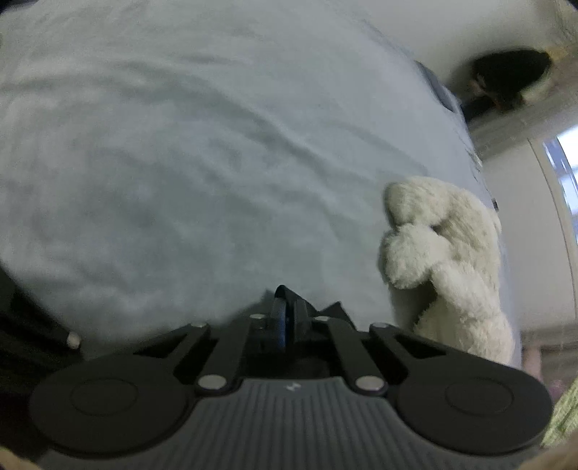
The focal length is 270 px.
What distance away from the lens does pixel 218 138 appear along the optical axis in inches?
8.42

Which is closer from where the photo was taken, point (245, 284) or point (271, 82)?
point (245, 284)

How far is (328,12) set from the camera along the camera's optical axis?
552 mm

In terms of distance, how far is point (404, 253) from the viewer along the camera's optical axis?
0.29 metres

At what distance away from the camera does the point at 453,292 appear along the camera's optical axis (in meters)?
0.25

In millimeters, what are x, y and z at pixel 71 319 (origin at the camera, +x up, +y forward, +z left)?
(-46, 113, 128)

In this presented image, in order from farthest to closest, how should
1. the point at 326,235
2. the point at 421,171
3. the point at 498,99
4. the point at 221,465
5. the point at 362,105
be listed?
the point at 498,99, the point at 421,171, the point at 362,105, the point at 326,235, the point at 221,465

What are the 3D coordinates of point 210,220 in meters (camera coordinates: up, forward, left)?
(0.014, 0.191, 0.059)

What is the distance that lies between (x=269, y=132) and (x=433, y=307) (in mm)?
266

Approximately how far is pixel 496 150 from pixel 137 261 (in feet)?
8.02

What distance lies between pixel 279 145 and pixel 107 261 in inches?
7.44

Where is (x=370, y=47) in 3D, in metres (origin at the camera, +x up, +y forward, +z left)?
(0.573, 0.628, -0.234)

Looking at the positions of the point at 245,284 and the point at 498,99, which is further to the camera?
the point at 498,99

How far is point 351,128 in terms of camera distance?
1.171ft

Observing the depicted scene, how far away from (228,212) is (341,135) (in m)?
0.21

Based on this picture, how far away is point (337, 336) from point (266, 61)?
1.108 feet

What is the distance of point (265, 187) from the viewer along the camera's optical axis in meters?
0.23

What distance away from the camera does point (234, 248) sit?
0.20 m

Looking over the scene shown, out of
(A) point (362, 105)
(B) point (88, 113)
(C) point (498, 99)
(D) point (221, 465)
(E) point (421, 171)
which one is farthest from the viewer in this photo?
(C) point (498, 99)

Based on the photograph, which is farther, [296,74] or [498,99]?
[498,99]

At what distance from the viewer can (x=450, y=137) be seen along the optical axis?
0.84 metres

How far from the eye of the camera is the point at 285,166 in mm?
252

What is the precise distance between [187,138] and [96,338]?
0.16 m
